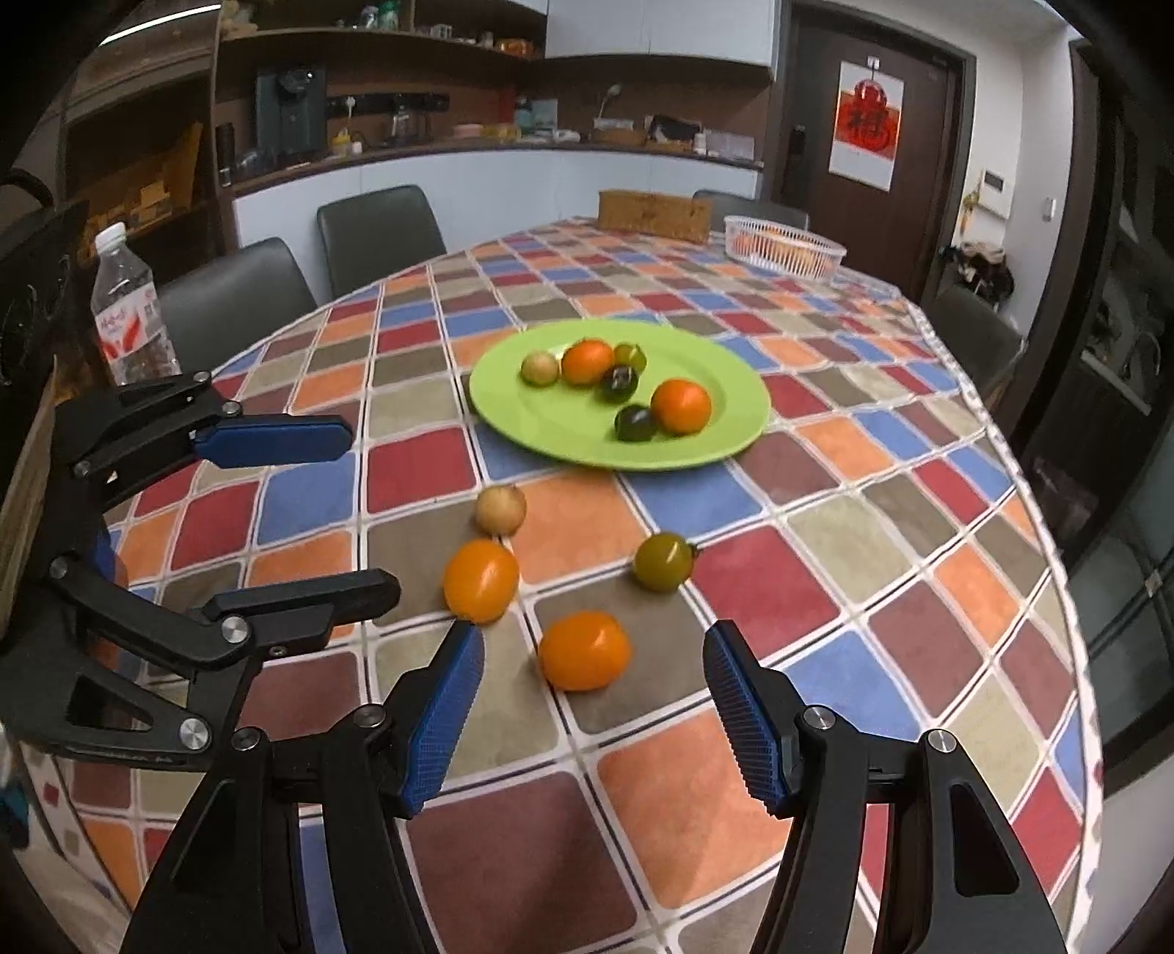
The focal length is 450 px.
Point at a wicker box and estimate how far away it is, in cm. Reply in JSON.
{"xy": [670, 216], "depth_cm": 83.9}
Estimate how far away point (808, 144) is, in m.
1.52
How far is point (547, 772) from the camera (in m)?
0.15
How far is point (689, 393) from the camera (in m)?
0.27
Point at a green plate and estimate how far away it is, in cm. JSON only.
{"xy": [564, 422], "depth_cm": 29.9}
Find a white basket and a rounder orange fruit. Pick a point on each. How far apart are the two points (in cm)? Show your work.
White basket: pixel (784, 249), depth ≈ 70.8 cm
Rounder orange fruit: pixel (682, 409), depth ≈ 27.2 cm
Difference in the image plane ≈ 52.8 cm
Depth difference = 70.8 - 27.2 = 43.6 cm
Straight-line distance = √(difference in the image plane² + depth difference²) = √(52.8² + 43.6²) = 68.5 cm
